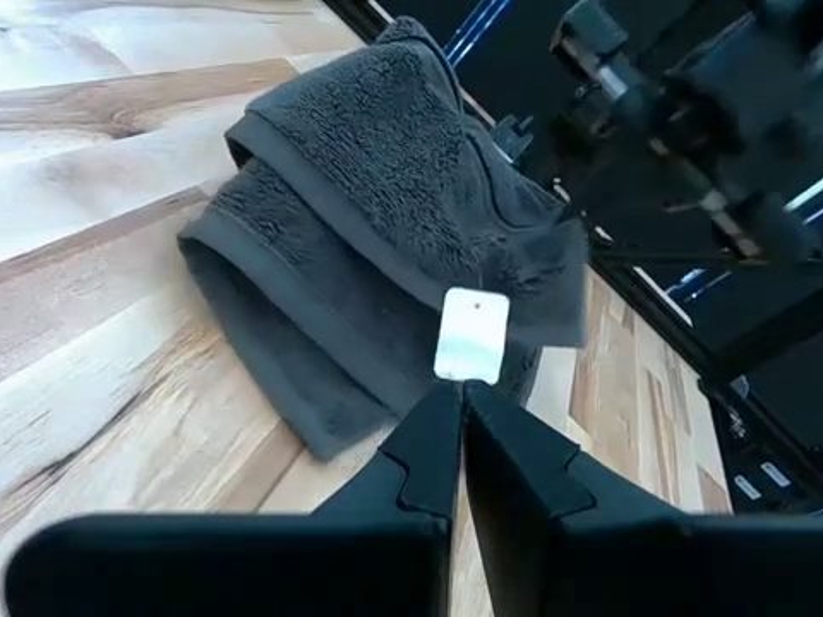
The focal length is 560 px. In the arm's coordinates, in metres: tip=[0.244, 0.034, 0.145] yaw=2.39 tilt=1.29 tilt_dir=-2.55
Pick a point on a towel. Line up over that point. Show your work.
Towel: pixel (331, 242)
Spot straight below the gripper: below the image
Gap right in the image ≈ 0.005 m
Gap up in the image ≈ 0.187 m
Image right, in the arm's axes = (cos(yaw), sin(yaw)) = (cos(2.39), sin(2.39)) = (-0.731, 0.683)
Image up, in the arm's axes = (-sin(yaw), cos(yaw)) = (-0.683, -0.731)
Move = gap right · image right + gap up · image up = 0.005 · (-0.731, 0.683) + 0.187 · (-0.683, -0.731) = (-0.131, -0.133) m
Target = tip + move = (0.244, 0.034) + (-0.131, -0.133) = (0.113, -0.099) m
Distance to move = √((-0.131)² + (-0.133)²) = 0.187 m
Lined up before the move (within 0.02 m)? 0.187 ≥ 0.02, so no
